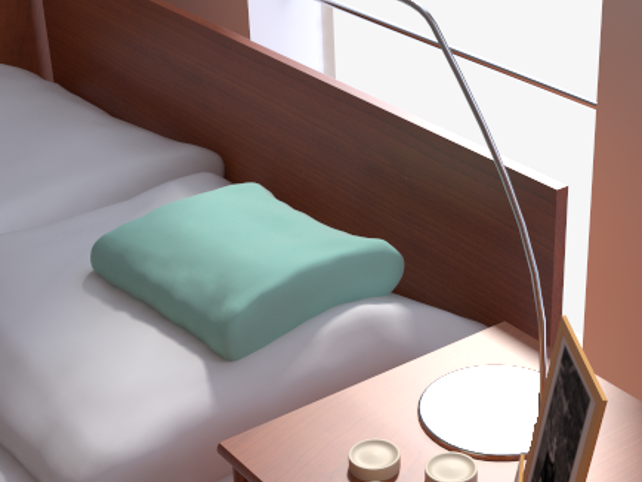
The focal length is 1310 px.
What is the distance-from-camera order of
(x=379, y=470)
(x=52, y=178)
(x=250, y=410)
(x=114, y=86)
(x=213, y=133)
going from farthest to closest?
(x=114, y=86)
(x=213, y=133)
(x=52, y=178)
(x=250, y=410)
(x=379, y=470)

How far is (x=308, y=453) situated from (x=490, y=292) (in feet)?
1.47

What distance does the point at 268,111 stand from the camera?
77.4 inches

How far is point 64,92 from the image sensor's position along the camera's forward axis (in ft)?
7.83

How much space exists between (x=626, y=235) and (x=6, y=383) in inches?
32.6

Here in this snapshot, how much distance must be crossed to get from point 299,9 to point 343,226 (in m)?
0.75

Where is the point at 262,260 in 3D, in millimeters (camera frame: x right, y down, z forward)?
(-67, 23, 1532)

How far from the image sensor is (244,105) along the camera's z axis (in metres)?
2.02

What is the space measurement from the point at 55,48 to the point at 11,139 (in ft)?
1.69

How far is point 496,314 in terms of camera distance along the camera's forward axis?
1.63m

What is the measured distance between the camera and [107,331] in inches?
61.4

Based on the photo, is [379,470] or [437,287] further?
[437,287]

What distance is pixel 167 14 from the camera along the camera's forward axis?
215 cm

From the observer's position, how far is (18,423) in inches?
57.1

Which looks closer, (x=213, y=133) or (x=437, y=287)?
(x=437, y=287)

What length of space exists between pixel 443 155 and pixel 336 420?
0.45 m

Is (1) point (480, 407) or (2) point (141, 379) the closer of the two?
(1) point (480, 407)

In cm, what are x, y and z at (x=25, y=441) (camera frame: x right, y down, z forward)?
(-31, 21, 143)

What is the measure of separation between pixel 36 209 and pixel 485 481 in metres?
0.96

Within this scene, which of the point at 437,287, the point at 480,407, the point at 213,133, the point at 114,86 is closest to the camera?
the point at 480,407

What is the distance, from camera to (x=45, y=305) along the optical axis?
5.32 feet

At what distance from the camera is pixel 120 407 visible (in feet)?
4.66

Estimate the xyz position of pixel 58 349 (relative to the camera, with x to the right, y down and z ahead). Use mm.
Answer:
(-301, 125, 1535)
